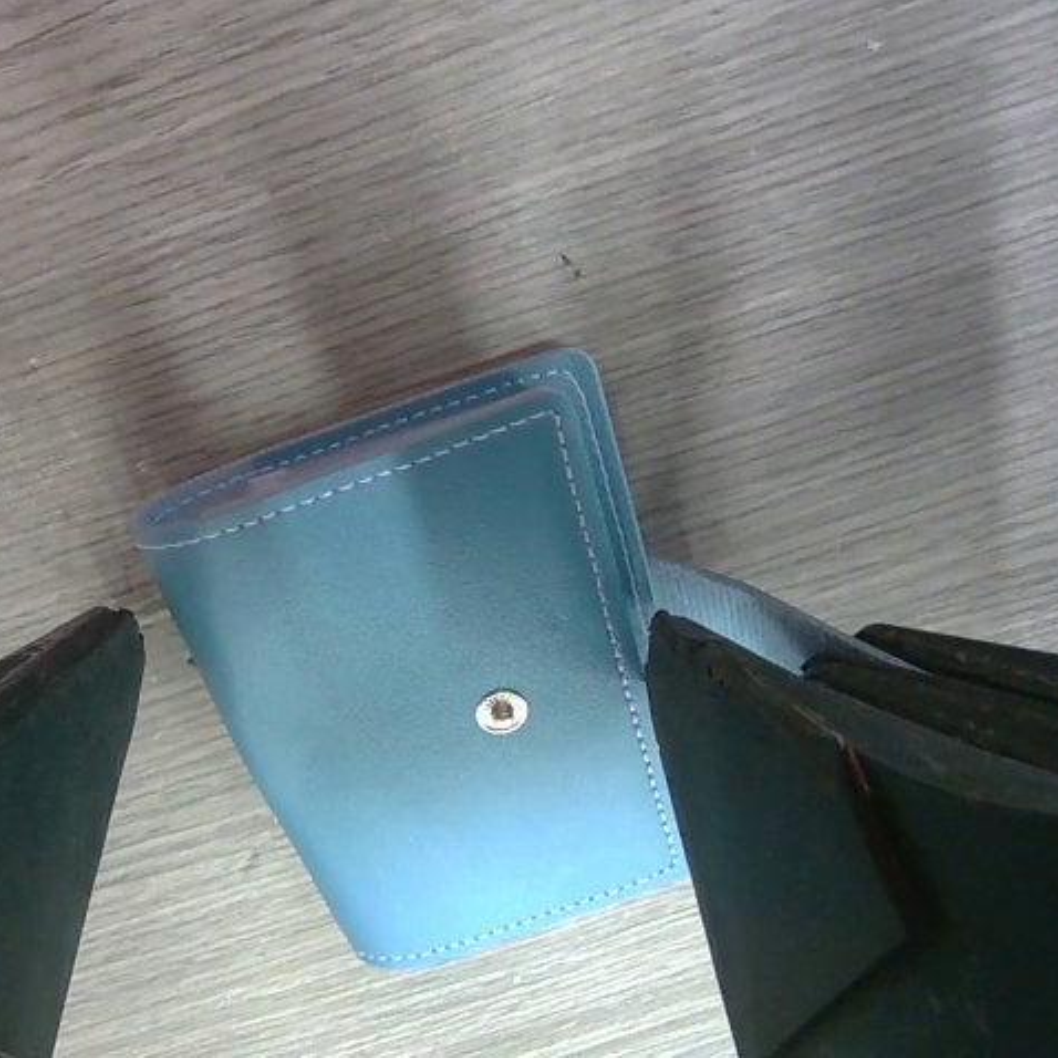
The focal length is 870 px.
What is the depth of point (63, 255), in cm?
13.3
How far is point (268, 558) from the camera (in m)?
0.13
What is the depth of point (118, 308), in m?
0.14
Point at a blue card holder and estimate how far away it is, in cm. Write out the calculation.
Position in the image: (406, 592)
Edge pixels: (238, 749), (650, 600)
Size in pixels = √((650 − 238)² + (749 − 600)²) = 438 px
True size ≈ 7.6 cm
Depth = focal length × true size ÷ size in pixels = 870 × 7.6 ÷ 438 = 15.1 cm
